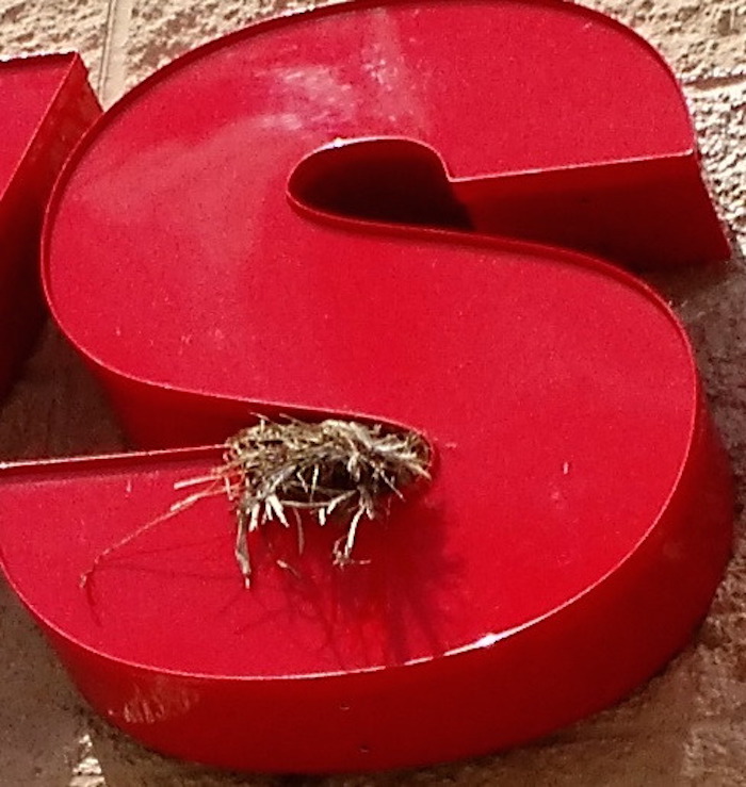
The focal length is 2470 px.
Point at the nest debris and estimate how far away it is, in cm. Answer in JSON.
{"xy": [305, 479], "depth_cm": 134.9}
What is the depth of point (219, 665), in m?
1.326
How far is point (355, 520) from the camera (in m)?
1.331
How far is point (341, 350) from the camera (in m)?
1.403
